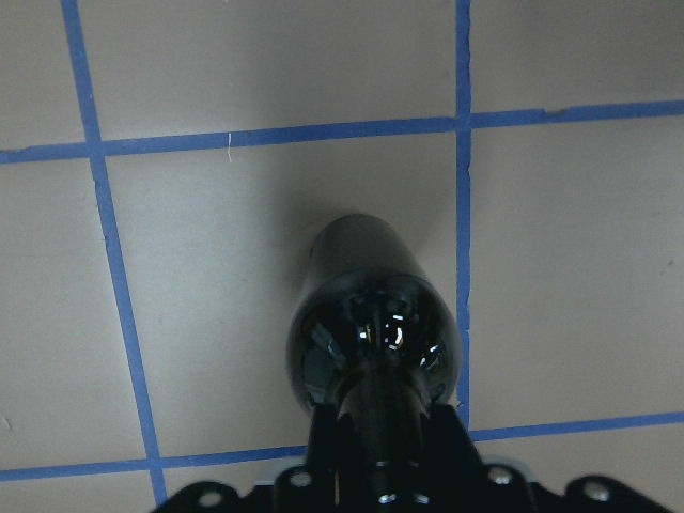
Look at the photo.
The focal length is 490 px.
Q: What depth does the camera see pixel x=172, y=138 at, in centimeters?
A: 32.1cm
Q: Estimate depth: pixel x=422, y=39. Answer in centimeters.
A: 31.0cm
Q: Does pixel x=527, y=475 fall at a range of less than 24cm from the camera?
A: no
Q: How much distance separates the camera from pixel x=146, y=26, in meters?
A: 0.303m
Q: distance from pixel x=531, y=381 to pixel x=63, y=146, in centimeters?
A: 36.8cm
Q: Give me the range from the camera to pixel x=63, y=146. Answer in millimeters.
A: 320mm
